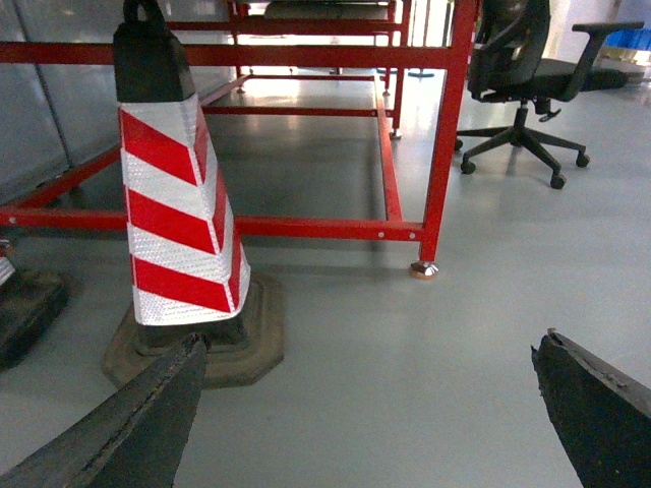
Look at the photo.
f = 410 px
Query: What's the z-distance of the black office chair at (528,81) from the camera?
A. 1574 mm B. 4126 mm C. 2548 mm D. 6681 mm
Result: A
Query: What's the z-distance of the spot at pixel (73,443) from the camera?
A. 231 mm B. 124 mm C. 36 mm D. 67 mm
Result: D
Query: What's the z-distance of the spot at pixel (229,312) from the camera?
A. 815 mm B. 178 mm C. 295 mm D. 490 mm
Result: A
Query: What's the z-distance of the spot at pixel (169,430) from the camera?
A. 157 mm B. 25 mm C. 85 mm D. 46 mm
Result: C
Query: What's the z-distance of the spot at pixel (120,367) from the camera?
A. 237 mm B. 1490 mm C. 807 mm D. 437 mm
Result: C
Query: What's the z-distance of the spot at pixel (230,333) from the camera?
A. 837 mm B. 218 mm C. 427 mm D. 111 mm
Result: A
